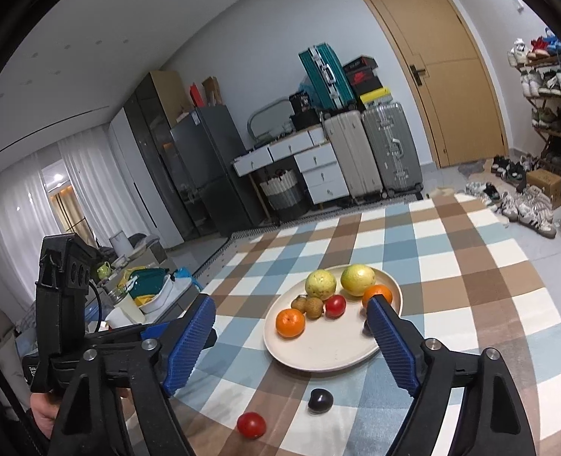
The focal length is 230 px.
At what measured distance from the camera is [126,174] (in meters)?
3.169

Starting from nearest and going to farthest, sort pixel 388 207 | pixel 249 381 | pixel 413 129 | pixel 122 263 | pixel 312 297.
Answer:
pixel 249 381 < pixel 312 297 < pixel 388 207 < pixel 122 263 < pixel 413 129

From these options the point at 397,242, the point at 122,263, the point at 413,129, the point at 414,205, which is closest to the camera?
the point at 397,242

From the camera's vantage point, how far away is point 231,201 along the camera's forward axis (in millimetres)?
2683

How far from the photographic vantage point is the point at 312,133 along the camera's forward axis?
211.6 centimetres

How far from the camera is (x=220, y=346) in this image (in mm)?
350

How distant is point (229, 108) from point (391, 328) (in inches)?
119.53

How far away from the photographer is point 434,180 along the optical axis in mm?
1970

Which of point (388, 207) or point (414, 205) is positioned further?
point (388, 207)

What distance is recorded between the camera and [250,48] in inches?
84.11

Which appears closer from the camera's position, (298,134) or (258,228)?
(298,134)

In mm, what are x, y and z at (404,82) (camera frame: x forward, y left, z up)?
(1919, -1352, 1644)

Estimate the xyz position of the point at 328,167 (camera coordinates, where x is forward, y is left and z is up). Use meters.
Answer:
(2.217, -0.477, 0.600)

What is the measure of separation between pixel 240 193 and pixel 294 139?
88.4 centimetres

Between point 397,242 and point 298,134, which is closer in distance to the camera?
point 397,242

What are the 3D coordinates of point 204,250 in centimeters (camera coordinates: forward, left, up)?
(303.9, 104.5, -29.9)

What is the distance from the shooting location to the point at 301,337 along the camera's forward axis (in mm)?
300

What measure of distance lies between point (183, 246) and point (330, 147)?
2.773 m

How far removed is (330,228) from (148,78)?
3203mm

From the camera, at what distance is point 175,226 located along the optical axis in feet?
11.015

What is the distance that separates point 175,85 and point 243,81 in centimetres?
101.0

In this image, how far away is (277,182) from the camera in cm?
243.4

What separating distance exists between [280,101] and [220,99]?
0.796m
